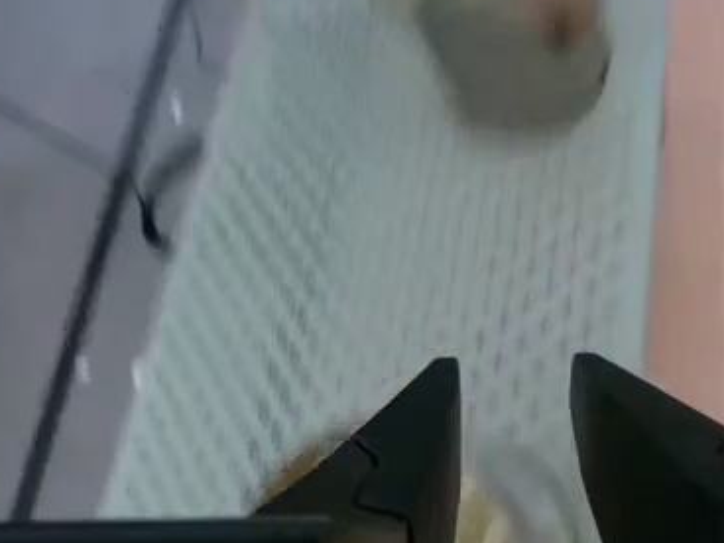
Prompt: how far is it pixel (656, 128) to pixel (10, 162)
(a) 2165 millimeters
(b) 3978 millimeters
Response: a

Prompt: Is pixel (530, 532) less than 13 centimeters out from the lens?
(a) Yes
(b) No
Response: b

